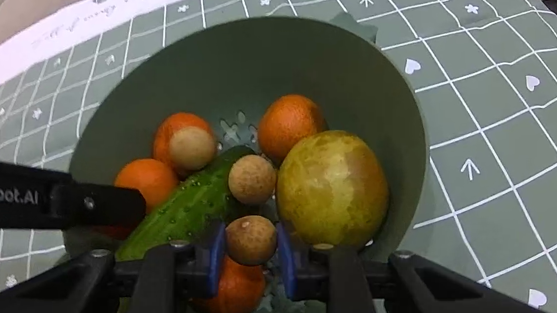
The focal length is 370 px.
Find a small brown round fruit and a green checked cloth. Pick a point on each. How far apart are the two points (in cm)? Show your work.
Small brown round fruit: at (251, 236), depth ≈ 13.7 cm
Green checked cloth: at (535, 203), depth ≈ 18.3 cm
Gap in the image plane ≈ 18.3 cm
Depth gap = 18.3 - 13.7 = 4.6 cm
Straight-line distance = √(gap in the image plane² + depth gap²) = √(18.3² + 4.6²) = 18.9 cm
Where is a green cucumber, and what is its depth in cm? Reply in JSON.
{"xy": [204, 197], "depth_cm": 19.0}
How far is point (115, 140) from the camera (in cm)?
23.1
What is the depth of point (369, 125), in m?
0.20
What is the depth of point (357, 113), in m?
0.21
